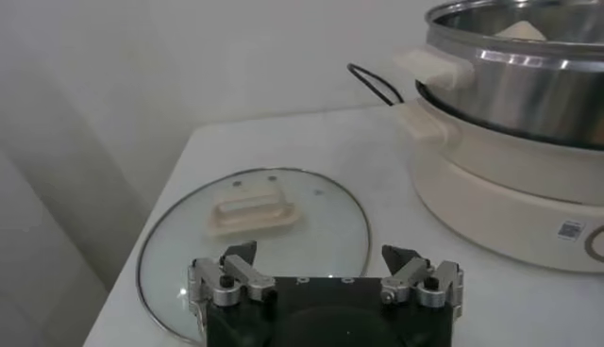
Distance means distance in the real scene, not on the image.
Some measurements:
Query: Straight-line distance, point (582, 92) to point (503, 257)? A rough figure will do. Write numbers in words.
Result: One hundred eighty-eight millimetres.
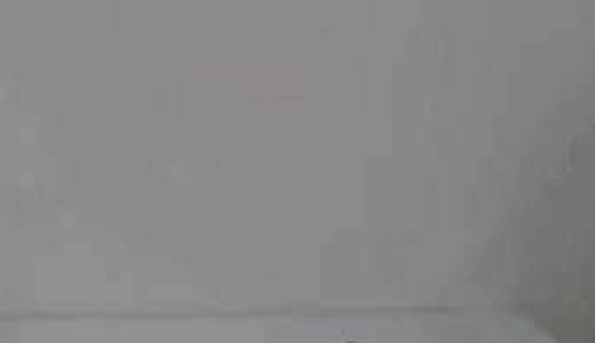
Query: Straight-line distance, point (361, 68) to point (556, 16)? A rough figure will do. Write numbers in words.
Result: One hundred sixty-three millimetres.
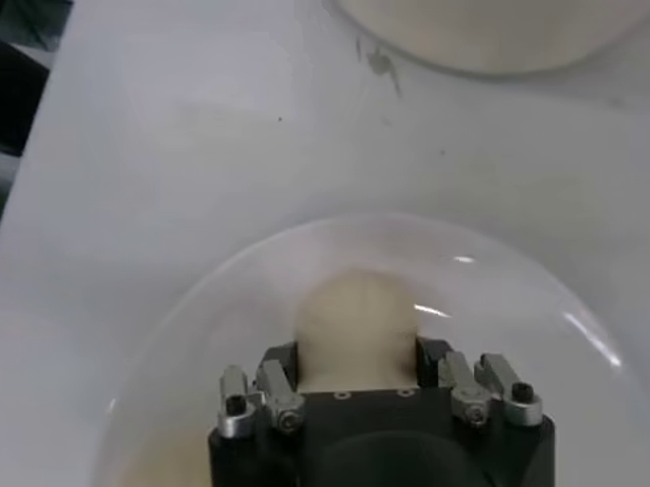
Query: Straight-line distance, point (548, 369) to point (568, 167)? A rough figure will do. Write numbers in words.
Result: One hundred forty millimetres.
